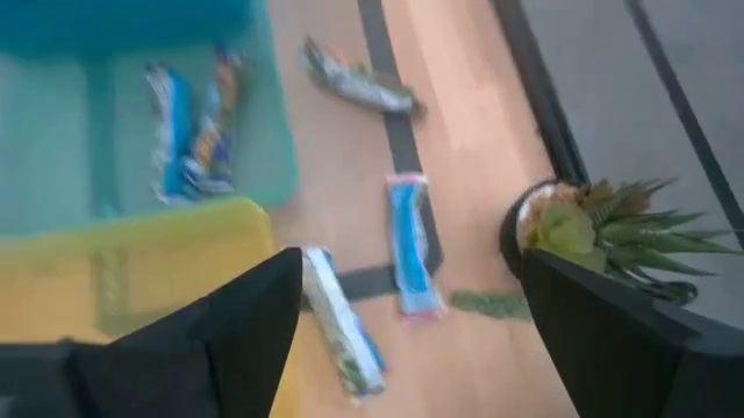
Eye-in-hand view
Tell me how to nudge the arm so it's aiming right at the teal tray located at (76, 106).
Left 284 millimeters, up 22 millimeters

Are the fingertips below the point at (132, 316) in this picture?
No

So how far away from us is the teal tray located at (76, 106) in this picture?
Approximately 338 millimeters

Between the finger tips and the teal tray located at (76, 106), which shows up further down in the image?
The finger tips

